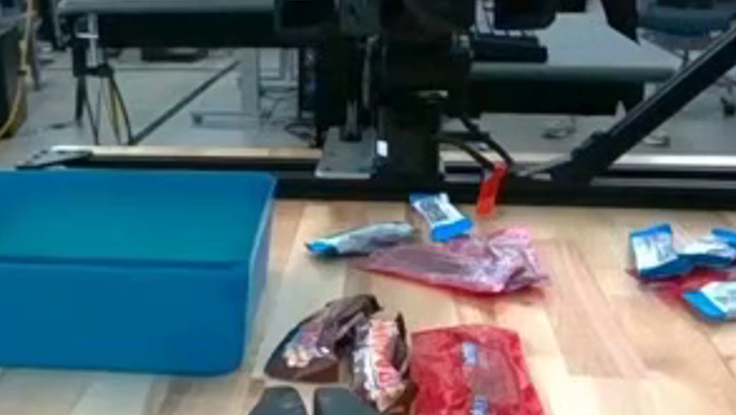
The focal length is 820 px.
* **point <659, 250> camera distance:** 614 millimeters
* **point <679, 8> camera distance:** 4792 millimeters
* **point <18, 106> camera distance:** 4361 millimeters
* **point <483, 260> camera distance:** 612 millimeters
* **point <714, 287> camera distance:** 561 millimeters
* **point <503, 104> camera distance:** 1067 millimeters
